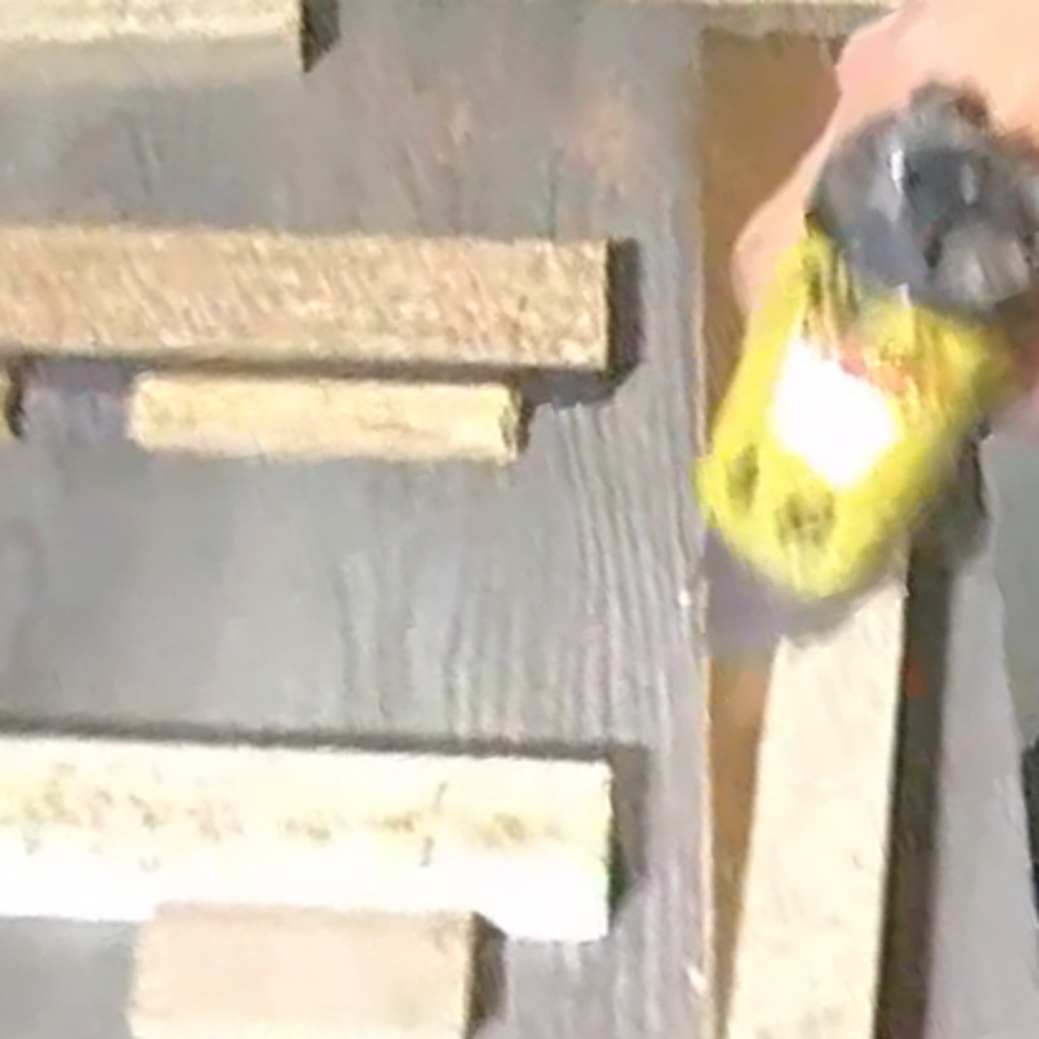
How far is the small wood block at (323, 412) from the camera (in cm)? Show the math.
Endpoints: (128, 412), (522, 424)
True size ~ 11.8 cm
Size in the image = sqrt((522 - 128)**2 + (424 - 412)**2) = 394 px
Focal length ~ 1860 px
Depth = focal length * true size / size in the image = 1860 * 11.8 / 394 = 55.7 cm
